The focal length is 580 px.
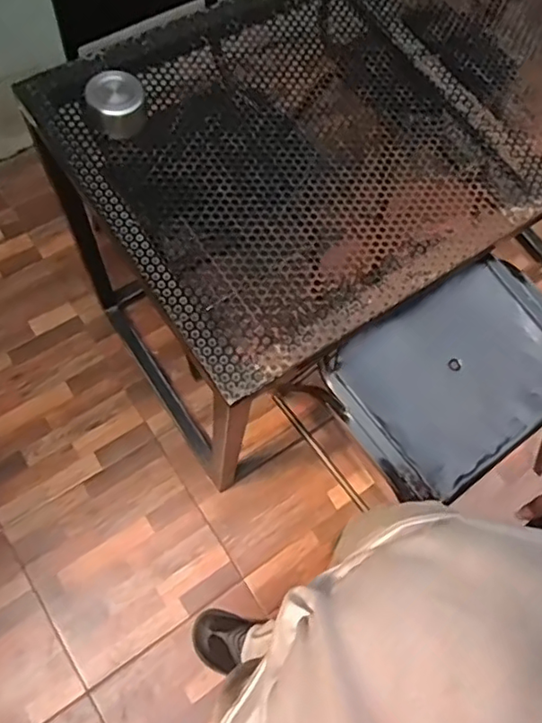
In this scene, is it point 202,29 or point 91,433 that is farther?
point 91,433

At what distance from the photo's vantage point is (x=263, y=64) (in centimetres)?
91.7

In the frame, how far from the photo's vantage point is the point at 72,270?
153.4 cm

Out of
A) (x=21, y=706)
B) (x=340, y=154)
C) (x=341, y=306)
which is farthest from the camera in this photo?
(x=21, y=706)

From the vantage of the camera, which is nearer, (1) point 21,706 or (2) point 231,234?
(2) point 231,234

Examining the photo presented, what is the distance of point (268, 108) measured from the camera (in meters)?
0.895

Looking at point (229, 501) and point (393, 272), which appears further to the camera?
point (229, 501)

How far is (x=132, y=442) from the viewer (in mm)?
1388

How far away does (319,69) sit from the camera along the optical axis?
3.051 feet

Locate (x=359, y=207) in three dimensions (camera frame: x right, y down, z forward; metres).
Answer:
(0.128, -0.223, 0.837)

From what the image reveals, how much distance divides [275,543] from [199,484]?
22.4 centimetres

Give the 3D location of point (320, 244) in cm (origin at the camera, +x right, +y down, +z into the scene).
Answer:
(7.0, -16.4, 80.6)

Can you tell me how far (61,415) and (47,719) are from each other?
642mm

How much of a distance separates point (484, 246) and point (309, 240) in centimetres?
25.4

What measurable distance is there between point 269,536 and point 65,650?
0.490m

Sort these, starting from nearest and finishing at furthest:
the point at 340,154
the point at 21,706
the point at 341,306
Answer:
the point at 341,306 < the point at 340,154 < the point at 21,706

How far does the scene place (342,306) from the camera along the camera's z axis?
771mm

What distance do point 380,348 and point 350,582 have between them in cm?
53.0

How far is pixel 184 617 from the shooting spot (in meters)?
1.263

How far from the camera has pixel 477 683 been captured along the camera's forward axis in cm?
25.8

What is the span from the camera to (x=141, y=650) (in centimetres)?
123.0

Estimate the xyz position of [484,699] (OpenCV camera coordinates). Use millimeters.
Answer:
(92, 146, 249)

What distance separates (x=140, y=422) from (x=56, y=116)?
2.501 ft
